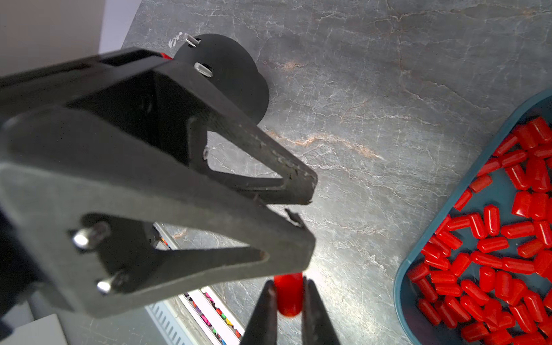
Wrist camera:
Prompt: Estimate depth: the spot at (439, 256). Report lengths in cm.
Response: About 22.8 cm

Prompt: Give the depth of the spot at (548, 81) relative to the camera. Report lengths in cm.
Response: About 21.0 cm

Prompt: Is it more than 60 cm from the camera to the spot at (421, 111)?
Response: No

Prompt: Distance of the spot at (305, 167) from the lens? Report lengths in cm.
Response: About 9.5 cm

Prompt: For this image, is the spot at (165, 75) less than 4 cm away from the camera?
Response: No

